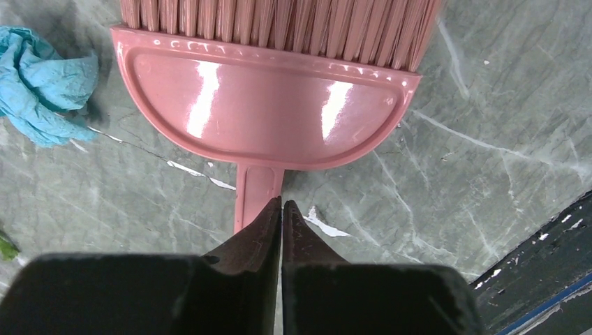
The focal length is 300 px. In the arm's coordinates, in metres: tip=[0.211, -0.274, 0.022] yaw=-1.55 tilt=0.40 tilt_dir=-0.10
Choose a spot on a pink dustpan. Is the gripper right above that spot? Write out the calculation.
Pink dustpan: pixel (272, 111)
Where the gripper would land: (282, 190)
Offset right in the image ≈ -0.004 m
Offset up in the image ≈ 0.047 m
Image right, in the arm's axes = (cos(yaw), sin(yaw)) = (cos(-1.55), sin(-1.55)) = (0.021, -1.000)
Image up, in the arm's axes = (-sin(yaw), cos(yaw)) = (1.000, 0.021)
Move = offset right · image right + offset up · image up = -0.004 · (0.021, -1.000) + 0.047 · (1.000, 0.021) = (0.047, 0.005) m
Goal = tip + move = (0.211, -0.274) + (0.047, 0.005) = (0.258, -0.269) m
Distance to move = √(0.047² + 0.005²) = 0.047 m
Lined up (within 0.02 m)? 0.047 ≥ 0.02, so no
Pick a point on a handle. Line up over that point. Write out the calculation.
Handle: pixel (260, 179)
Where the gripper would land: (282, 190)
Offset right in the image ≈ -0.012 m
Offset up in the image ≈ 0.010 m
Image right, in the arm's axes = (cos(yaw), sin(yaw)) = (cos(-1.55), sin(-1.55)) = (0.021, -1.000)
Image up, in the arm's axes = (-sin(yaw), cos(yaw)) = (1.000, 0.021)
Move = offset right · image right + offset up · image up = -0.012 · (0.021, -1.000) + 0.010 · (1.000, 0.021) = (0.010, 0.012) m
Goal = tip + move = (0.211, -0.274) + (0.010, 0.012) = (0.221, -0.262) m
Distance to move = √(0.010² + 0.012²) = 0.016 m
Lined up before the move (within 0.02 m)? 0.016 < 0.02, so yes
